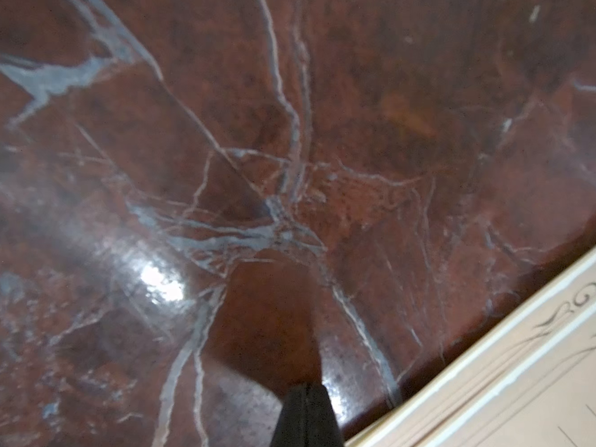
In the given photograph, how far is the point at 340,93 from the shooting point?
0.229 ft

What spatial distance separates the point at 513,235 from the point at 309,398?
7.4 centimetres

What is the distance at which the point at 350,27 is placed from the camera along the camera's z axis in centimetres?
6.6

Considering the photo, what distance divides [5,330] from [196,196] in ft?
0.197

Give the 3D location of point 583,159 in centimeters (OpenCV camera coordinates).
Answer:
(7.9, -1.6, 8.0)

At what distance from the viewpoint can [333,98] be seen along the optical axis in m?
0.070

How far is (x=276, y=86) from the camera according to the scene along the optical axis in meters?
0.068

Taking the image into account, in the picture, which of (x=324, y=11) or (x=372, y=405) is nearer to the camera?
(x=324, y=11)

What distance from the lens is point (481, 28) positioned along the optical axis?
68 mm

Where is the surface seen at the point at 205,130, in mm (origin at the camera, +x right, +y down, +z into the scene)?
(-21, -20, 69)

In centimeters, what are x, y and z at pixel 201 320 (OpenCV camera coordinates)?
(-2.7, 2.5, 8.4)

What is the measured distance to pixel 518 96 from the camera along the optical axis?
0.074m

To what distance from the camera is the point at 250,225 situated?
0.252 feet

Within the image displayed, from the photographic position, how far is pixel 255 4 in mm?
63

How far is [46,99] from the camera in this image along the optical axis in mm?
65

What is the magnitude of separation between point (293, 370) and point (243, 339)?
1.9cm

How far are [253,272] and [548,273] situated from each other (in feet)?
0.297

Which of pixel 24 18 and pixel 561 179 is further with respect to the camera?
pixel 561 179

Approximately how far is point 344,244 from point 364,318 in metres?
0.024
